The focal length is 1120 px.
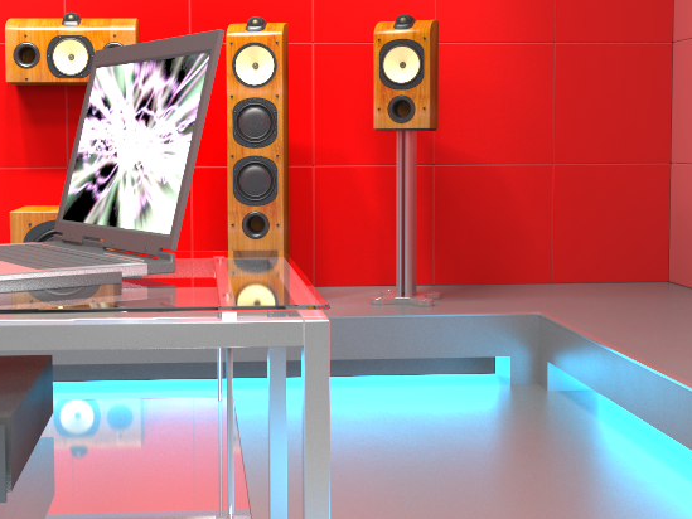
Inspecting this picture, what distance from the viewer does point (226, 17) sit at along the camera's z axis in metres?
4.46

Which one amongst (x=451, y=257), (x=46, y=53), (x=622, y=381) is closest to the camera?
(x=622, y=381)

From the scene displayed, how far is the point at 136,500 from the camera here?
3.73 feet

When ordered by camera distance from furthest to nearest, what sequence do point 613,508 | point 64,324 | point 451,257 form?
point 451,257, point 613,508, point 64,324

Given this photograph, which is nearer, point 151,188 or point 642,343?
point 151,188

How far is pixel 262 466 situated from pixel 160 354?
965 millimetres

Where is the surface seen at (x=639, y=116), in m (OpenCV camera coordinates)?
(1.22, -0.60, 4.73)

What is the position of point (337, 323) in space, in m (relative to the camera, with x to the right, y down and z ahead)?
(-0.03, 0.22, 3.85)

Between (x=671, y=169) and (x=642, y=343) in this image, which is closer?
(x=642, y=343)

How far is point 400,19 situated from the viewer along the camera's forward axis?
4.03m

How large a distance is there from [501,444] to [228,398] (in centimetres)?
220

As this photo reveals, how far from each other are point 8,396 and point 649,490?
6.48 ft

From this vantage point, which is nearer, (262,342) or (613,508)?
(262,342)

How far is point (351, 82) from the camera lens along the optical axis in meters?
4.56

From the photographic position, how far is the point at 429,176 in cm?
464

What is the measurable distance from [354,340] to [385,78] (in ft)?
3.14

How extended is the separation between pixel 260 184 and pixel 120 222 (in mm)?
2648

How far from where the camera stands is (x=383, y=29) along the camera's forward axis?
13.2ft

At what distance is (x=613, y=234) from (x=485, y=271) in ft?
1.83

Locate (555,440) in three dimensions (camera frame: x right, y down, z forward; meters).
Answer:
(0.59, 0.51, 3.23)

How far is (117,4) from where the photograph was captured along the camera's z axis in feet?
14.4

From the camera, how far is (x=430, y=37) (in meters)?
4.01

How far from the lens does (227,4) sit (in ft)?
14.6
